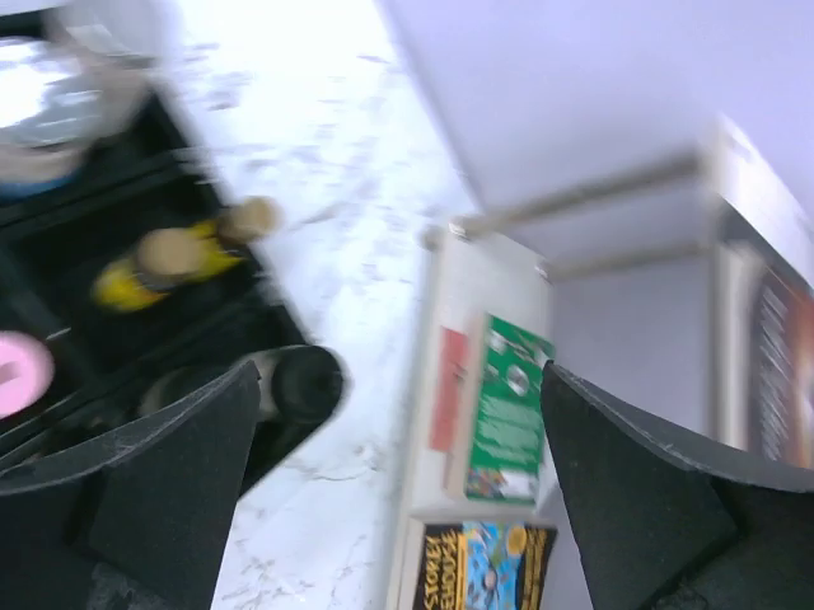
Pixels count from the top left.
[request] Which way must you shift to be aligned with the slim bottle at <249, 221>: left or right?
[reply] left
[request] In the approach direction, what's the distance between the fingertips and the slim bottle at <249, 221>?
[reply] ~0.176 m
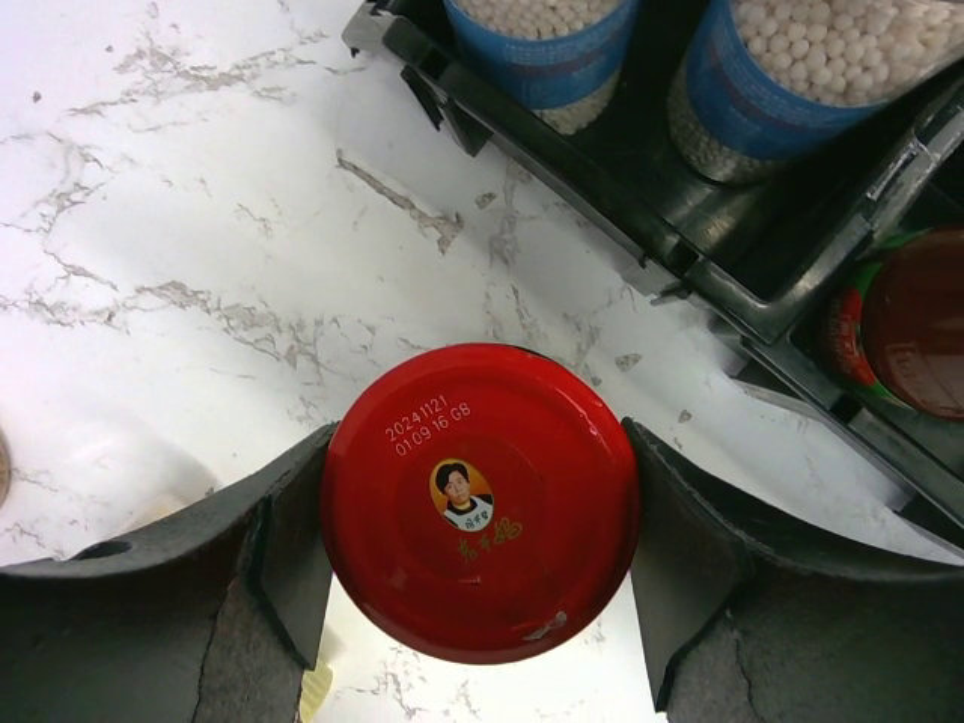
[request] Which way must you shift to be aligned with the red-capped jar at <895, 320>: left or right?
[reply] right
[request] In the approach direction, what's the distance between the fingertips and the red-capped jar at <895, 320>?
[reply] ~0.021 m
